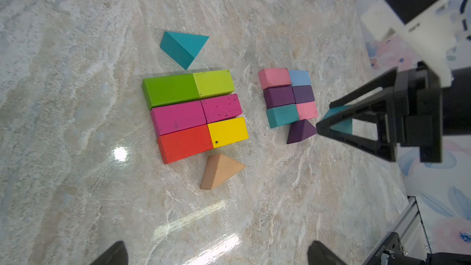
**How much reach is still needed along the approach axis to get level with the teal block at (182, 46)?**
18.0 centimetres

**How much more forward travel do the fingers need to be level with the red block at (182, 144)?**
12.8 centimetres

**Does pointing the jaws straight at the teal block at (182, 46) require an upward or a downward shift in the gripper camera image?**
Up

**left or right to line up w/ the red block at (182, 144)?**
Left

**Estimate the left/right move needed to align the gripper with the teal block at (182, 46).**
Left 4.2 centimetres

